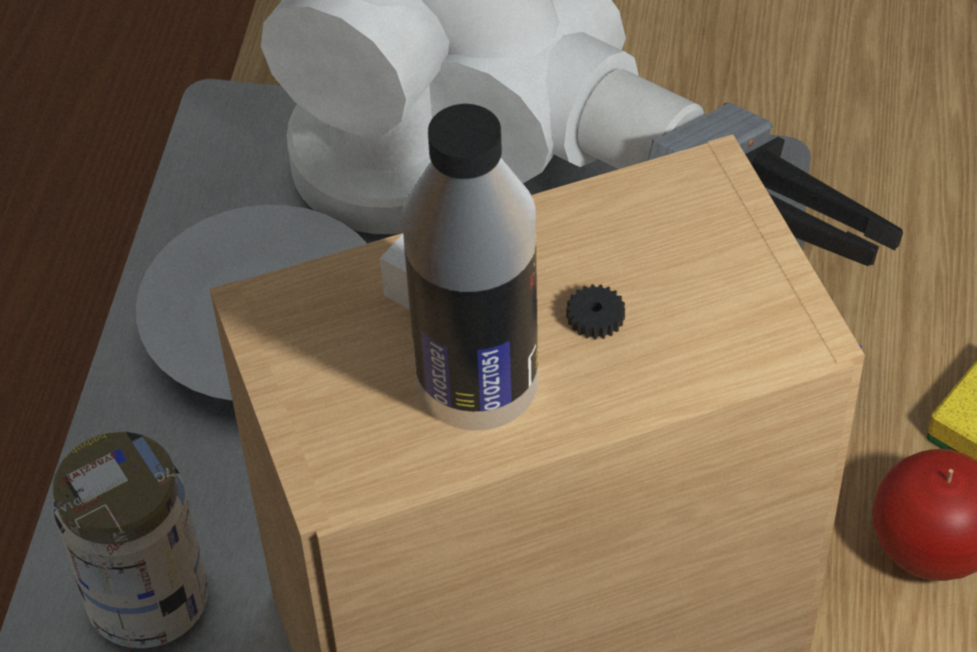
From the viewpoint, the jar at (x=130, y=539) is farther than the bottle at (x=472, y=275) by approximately 26.2 cm.
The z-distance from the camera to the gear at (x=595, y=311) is 103.1 cm.
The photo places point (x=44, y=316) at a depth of 252.1 cm.
